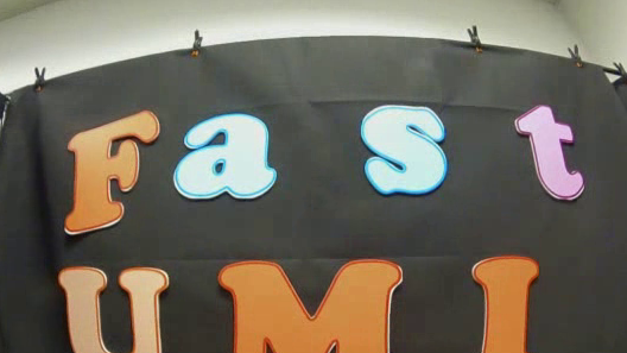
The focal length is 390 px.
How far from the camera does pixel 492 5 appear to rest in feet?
5.140

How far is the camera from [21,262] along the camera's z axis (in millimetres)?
808

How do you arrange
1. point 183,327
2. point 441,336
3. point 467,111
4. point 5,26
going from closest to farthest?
point 441,336
point 183,327
point 467,111
point 5,26

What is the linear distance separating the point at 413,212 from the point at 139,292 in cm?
62.9

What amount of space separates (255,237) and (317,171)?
20.8 cm

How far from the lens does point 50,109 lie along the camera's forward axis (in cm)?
105.0

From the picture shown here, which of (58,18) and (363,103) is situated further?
(58,18)

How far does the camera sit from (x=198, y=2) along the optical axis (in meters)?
1.427

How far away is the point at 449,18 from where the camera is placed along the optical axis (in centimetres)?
145.3

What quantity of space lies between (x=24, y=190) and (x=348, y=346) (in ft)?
3.350

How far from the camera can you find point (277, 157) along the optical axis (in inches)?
33.74

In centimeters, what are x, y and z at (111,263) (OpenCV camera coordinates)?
(-48.8, 22.1, 79.7)

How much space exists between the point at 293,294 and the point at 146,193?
465 mm

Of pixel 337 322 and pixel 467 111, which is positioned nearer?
pixel 337 322

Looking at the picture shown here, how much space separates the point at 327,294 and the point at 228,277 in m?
0.208

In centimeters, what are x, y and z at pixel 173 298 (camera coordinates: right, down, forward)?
(-30.2, 29.3, 73.6)

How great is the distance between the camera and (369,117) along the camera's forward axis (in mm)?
873

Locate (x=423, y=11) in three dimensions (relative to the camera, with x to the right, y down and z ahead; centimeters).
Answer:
(47.9, -83.1, 145.9)

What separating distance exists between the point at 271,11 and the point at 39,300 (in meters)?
1.422

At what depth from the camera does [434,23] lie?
142.8 cm

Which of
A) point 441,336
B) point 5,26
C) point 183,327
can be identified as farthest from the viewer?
point 5,26

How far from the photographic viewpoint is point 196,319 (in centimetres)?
71.0

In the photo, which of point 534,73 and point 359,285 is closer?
point 359,285
